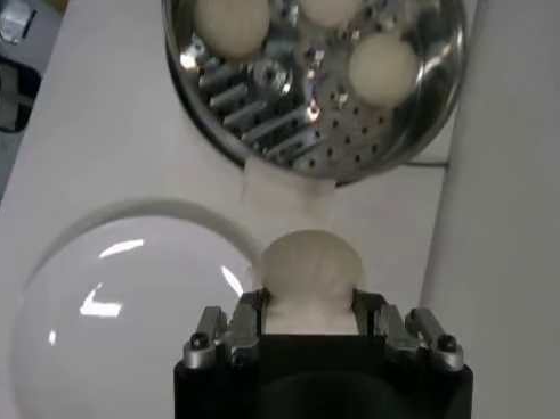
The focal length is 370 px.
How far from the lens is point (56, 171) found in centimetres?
48.1

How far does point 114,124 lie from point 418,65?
0.38 meters

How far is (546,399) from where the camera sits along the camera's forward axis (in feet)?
1.22

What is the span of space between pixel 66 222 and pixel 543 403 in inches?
23.04

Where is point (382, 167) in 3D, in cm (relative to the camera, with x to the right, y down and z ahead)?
(10.2, -4.1, 36.6)

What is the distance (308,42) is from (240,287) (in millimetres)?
320

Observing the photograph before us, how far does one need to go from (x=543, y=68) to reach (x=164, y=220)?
54.2 cm

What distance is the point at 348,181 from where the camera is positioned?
1.197ft

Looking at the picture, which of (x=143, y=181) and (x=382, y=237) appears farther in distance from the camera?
(x=382, y=237)

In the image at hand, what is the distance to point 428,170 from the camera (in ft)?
1.96

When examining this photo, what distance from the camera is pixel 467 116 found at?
0.61 m

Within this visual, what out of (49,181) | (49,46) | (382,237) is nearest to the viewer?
(49,181)

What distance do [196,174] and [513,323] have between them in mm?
440

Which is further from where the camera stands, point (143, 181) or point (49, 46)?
point (49, 46)

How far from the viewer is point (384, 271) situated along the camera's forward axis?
57.0 centimetres

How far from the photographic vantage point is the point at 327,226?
21.77 inches

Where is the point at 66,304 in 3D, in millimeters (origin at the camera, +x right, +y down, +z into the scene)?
(-261, 117, 464)

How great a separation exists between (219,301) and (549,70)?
1.759 ft

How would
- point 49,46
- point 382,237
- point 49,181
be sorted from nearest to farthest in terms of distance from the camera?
point 49,181 < point 382,237 < point 49,46

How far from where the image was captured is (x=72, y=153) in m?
0.49

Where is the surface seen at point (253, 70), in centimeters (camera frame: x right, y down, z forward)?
(-2.8, -14.9, 39.9)

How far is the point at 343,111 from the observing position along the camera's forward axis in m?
0.42

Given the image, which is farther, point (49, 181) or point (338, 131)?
point (49, 181)
